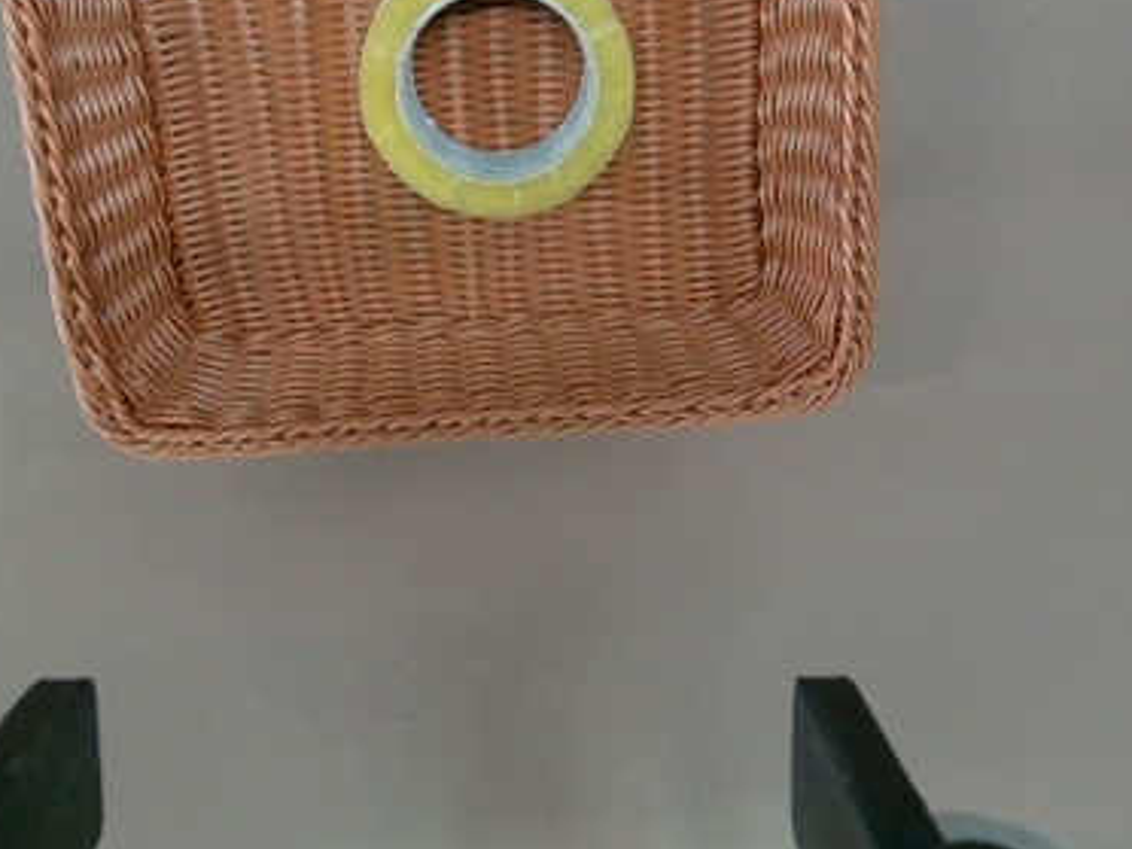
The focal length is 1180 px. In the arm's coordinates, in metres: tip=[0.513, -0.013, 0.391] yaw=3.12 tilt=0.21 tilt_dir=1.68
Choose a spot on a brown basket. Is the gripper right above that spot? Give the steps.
Brown basket: at (260, 293)
Where the gripper would land: (476, 167)
Gap right in the picture ≈ -0.104 m
Gap up in the picture ≈ -0.065 m
Picture right, in the arm's axes = (cos(yaw), sin(yaw)) = (cos(3.12), sin(3.12)) = (-1.000, 0.022)
Picture up, in the arm's axes = (-sin(yaw), cos(yaw)) = (-0.022, -1.000)
Move = gap right × picture right + gap up × picture up = -0.104 × (-1.000, 0.022) + (-0.065) × (-0.022, -1.000) = (0.105, 0.063) m
Target = tip + move = (0.513, -0.013) + (0.105, 0.063) = (0.618, 0.050) m
Length of the move = √(0.105² + 0.063²) = 0.122 m
Lined up (within 0.02 m)? 0.122 ≥ 0.02, so no
